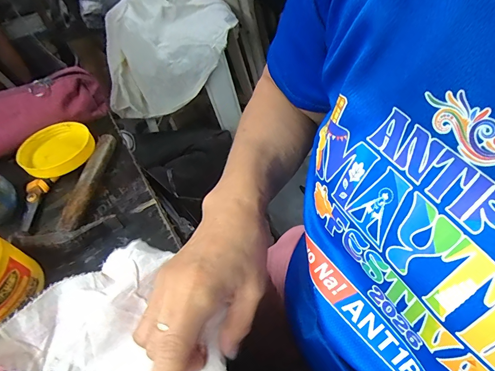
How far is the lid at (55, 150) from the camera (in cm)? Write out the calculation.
Edges: (21, 168), (91, 133)
Physical size: about 11.0 cm
Size in pixels = sqrt((91 - 21)^2 + (168 - 133)^2) = 78 px
Focal length: about 330 px
Distance = focal length * physical size / size in pixels = 330 * 11.0 / 78 = 46.5 cm
